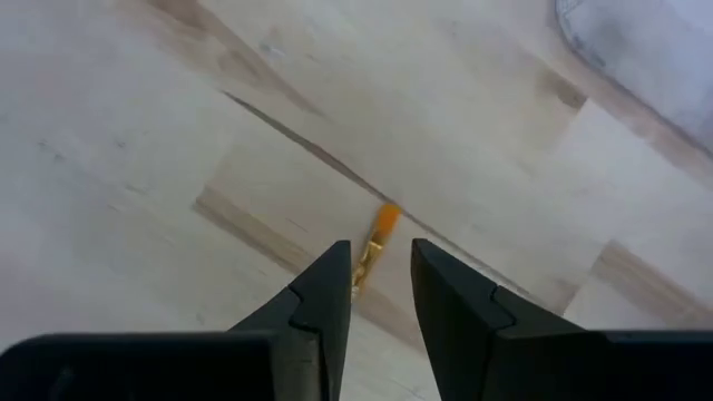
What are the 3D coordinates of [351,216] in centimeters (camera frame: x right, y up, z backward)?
(-0.2, -0.7, -14.7)

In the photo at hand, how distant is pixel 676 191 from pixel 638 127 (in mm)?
34

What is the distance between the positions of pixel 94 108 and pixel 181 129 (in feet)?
0.11

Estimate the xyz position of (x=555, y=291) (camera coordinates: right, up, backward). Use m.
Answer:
(0.087, -0.040, -0.157)

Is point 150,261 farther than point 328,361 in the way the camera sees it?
Yes

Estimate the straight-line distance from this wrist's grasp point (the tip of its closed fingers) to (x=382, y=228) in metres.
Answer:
0.04

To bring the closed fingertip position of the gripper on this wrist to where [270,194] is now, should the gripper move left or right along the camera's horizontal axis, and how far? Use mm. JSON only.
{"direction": "left", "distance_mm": 44}

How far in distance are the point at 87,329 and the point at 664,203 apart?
24.7cm

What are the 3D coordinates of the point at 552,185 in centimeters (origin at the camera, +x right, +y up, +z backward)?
(8.5, 0.6, -15.6)

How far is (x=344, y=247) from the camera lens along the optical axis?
9.9 cm

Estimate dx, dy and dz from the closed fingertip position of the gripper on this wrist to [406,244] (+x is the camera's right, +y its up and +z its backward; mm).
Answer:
(10, 0, -40)

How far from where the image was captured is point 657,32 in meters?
0.16

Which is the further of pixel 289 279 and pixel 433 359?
pixel 289 279

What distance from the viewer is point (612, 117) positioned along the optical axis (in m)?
0.16

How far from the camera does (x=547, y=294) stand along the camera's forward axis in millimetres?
157

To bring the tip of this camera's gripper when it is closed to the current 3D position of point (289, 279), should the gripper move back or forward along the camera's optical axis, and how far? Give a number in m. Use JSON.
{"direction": "forward", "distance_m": 0.036}

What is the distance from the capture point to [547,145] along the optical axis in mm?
156

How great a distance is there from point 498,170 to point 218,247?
0.388 feet

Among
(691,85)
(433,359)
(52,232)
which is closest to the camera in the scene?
(433,359)

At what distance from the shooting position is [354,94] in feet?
0.48

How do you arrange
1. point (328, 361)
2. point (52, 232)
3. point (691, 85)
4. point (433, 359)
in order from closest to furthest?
point (328, 361) < point (433, 359) < point (52, 232) < point (691, 85)

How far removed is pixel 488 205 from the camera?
153 mm

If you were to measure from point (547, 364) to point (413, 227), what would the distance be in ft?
0.34

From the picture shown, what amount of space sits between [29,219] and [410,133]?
0.488ft

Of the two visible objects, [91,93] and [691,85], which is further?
[691,85]

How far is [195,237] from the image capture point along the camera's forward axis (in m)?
0.14

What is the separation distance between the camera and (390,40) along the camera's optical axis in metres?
0.15
